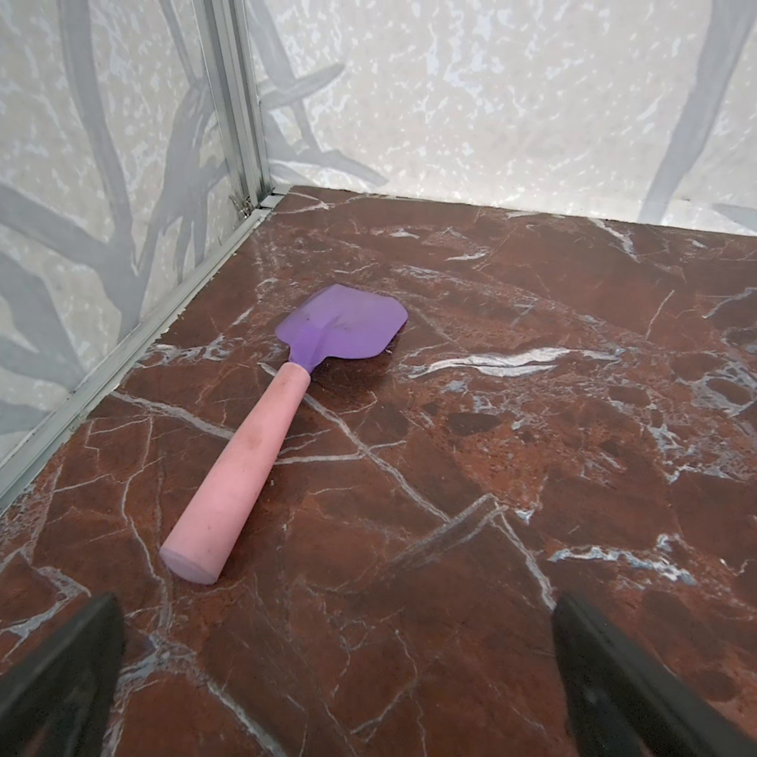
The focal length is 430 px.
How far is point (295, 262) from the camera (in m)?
0.342
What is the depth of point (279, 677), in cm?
15.8
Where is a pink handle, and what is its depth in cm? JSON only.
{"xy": [200, 542], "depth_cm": 17.0}
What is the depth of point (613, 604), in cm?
16.8
